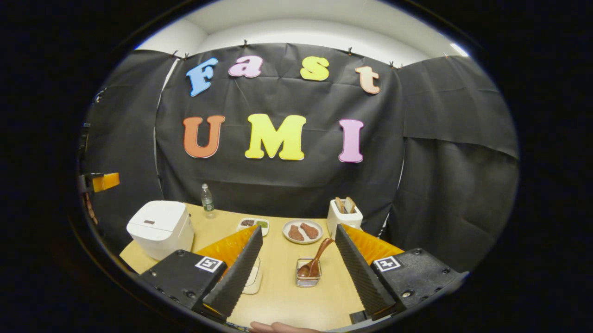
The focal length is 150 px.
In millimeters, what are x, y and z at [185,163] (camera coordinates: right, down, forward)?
(-758, -53, 797)

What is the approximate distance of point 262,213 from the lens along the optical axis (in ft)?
3.054

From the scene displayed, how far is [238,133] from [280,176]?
403 millimetres

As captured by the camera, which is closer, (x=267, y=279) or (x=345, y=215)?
(x=267, y=279)

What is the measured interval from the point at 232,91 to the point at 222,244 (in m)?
1.008

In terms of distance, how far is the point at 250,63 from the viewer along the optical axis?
0.763 metres

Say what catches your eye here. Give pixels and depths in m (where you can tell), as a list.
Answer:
- table (278, 296)
- white dish (253, 277): 0.361 m
- cooker (160, 229)
- small chopstick holder (308, 277): 0.328 m
- water bottle (206, 199)

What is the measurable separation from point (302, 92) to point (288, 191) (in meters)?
0.746

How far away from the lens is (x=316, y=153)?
92.0 cm

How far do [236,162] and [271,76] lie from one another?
0.708m

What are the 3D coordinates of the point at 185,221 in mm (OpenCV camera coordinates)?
(-448, 234, 437)

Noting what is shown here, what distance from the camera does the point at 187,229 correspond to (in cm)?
42.9

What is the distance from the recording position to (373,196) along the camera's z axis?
3.200 feet

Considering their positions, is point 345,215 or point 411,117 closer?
point 345,215

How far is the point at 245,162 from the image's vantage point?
884mm

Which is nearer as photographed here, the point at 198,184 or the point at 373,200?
the point at 198,184

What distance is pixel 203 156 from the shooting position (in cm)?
81.5

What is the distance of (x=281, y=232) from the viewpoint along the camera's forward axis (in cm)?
69.1
